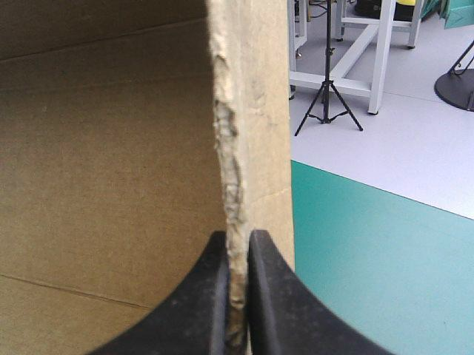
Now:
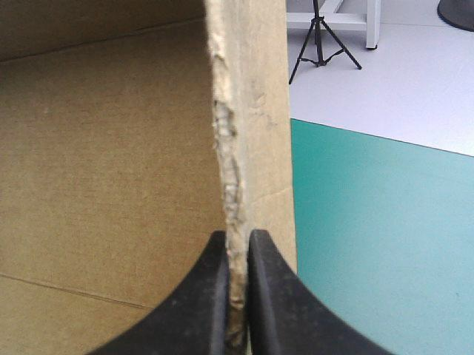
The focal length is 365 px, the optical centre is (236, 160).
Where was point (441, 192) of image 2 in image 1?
[432, 242]
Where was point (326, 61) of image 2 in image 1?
[330, 120]
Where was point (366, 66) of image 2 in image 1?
[367, 128]
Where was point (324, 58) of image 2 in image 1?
[329, 117]
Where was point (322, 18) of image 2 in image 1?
[332, 81]
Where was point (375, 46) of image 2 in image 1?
[376, 112]
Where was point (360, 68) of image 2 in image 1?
[361, 129]
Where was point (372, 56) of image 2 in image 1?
[373, 120]
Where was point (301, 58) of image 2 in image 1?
[308, 114]
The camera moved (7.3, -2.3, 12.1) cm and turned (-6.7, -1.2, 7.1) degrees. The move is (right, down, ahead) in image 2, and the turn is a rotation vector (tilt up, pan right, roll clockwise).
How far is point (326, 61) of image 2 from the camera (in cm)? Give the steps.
Match in image 1: (330, 120)
Lens distortion: small
With the camera's turn undone = (330, 120) rotated by (6.7, 1.2, -7.1) degrees = (332, 64)
Parallax in x = 332 - 326 = 6 px, too small to triangulate
Estimated depth ≈ 231.5 cm
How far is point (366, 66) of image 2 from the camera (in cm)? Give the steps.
Match in image 1: (367, 128)
Lens distortion: small
With the camera's turn undone = (367, 128) rotated by (6.7, 1.2, -7.1) degrees = (371, 67)
Parallax in x = 371 - 366 = 5 px, too small to triangulate
Estimated depth ≈ 221.3 cm
